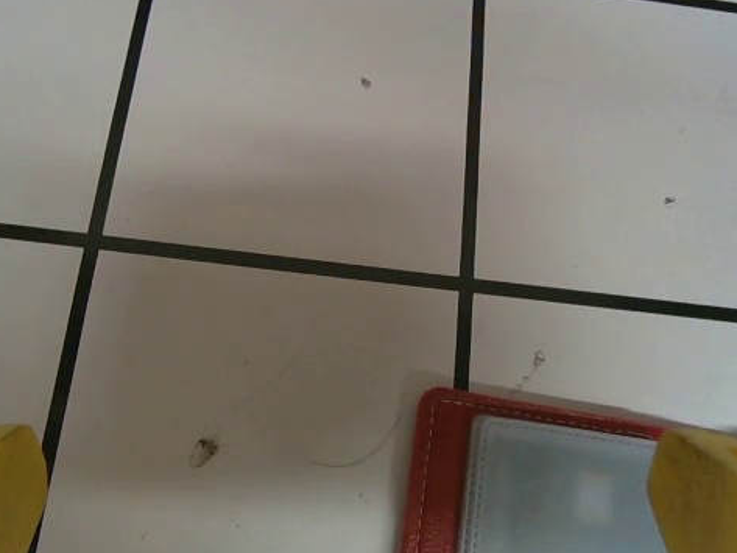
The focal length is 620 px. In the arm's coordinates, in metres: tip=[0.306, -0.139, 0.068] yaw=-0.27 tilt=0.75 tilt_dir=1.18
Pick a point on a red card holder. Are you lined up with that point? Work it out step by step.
Red card holder: pixel (446, 410)
Going straight down, the gripper lands at: (319, 441)
Offset right in the picture ~ 0.032 m
Offset up in the picture ~ 0.008 m
Picture right, in the arm's axes = (cos(yaw), sin(yaw)) = (cos(-0.27), sin(-0.27)) = (0.964, -0.267)
Picture up, in the arm's axes = (-sin(yaw), cos(yaw)) = (0.267, 0.964)
Move = offset right * picture right + offset up * picture up = 0.032 * (0.964, -0.267) + 0.008 * (0.267, 0.964) = (0.033, -0.001) m
Target = tip + move = (0.306, -0.139) + (0.033, -0.001) = (0.339, -0.140) m
Length of the move = sqrt(0.033**2 + (-0.001)**2) = 0.033 m
Lined up (within 0.02 m)? 0.033 >= 0.02, so no
